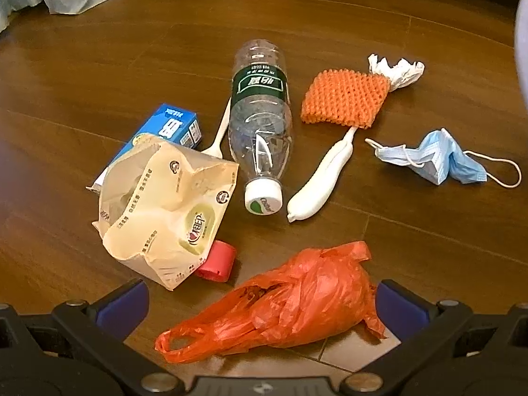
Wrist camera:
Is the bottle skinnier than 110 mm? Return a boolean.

true

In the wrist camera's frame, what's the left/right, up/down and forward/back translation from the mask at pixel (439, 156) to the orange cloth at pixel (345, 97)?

left: 86 mm, up: 69 mm, forward: 50 mm

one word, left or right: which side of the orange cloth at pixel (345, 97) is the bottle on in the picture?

left

